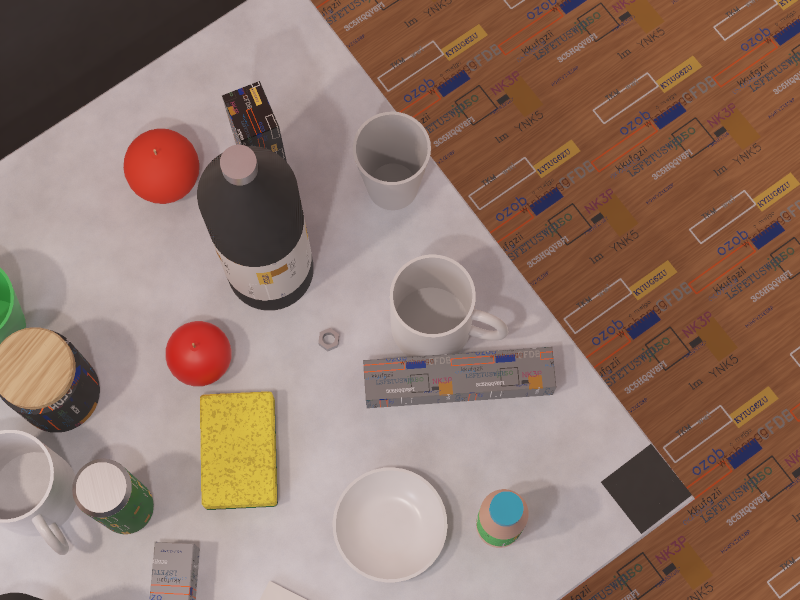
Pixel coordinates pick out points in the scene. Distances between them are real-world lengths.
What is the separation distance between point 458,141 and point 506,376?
2.904ft

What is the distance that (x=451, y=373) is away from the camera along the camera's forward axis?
1.51 m

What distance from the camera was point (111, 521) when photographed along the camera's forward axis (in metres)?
1.41

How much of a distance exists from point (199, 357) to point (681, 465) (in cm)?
94.3

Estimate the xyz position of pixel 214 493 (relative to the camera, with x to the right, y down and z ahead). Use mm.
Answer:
(-177, 185, 1488)

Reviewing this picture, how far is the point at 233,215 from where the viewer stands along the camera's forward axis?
1.32 meters

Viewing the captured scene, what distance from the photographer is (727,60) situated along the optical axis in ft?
7.77

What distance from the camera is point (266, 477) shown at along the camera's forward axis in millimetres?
1491

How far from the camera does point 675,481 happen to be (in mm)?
1516

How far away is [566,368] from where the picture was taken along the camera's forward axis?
5.078 ft

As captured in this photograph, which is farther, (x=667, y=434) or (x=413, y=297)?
(x=667, y=434)

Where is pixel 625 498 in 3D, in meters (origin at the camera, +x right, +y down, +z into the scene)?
(0.219, 0.192, 1.511)

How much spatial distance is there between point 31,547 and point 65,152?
40.5cm

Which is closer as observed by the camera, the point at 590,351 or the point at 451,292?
the point at 451,292

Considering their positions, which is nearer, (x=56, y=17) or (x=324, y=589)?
(x=324, y=589)

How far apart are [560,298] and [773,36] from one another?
1.749 ft

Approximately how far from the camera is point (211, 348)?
4.912ft
